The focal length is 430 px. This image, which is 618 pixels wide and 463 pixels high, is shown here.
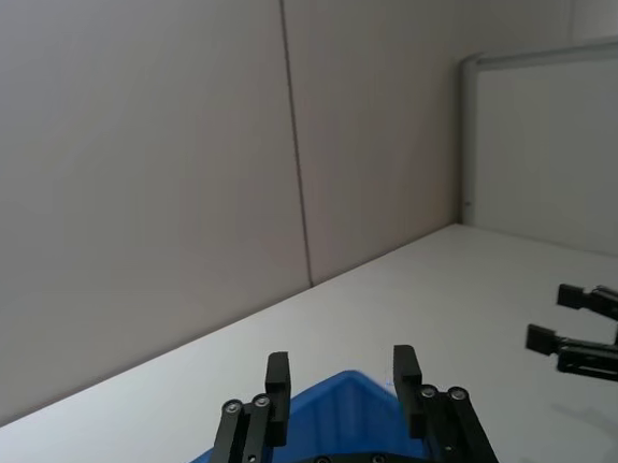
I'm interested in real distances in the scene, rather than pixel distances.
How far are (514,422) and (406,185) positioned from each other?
0.51 m

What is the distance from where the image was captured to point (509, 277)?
707 millimetres

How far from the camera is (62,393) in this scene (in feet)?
1.61

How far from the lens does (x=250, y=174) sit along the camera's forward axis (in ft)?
1.96

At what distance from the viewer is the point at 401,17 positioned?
0.73 m

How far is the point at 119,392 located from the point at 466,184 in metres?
0.77

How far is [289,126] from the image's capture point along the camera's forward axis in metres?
0.62

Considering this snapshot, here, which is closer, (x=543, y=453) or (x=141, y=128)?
(x=543, y=453)

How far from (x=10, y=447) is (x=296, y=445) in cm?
30.2

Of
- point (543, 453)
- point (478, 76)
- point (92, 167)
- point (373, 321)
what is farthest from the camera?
point (478, 76)

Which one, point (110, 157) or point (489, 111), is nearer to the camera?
point (110, 157)

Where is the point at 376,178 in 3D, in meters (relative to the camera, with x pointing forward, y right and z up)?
(0.775, 0.125, 0.097)

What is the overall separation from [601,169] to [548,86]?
17.7 cm

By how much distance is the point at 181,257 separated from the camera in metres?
0.56

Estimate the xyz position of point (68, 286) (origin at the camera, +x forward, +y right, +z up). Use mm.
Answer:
(472, -266, -60)

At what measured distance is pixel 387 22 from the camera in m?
0.71

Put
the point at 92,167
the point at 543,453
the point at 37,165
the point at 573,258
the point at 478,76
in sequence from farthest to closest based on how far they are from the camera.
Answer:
the point at 478,76 > the point at 573,258 > the point at 92,167 > the point at 37,165 > the point at 543,453

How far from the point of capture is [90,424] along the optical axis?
45.3 centimetres

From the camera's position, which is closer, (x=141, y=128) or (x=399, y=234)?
(x=141, y=128)

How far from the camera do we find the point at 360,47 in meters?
0.68

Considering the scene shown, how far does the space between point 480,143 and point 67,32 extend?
761 mm

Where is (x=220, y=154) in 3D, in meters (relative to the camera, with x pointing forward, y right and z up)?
(0.562, -0.116, 0.103)

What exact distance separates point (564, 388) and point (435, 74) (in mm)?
613
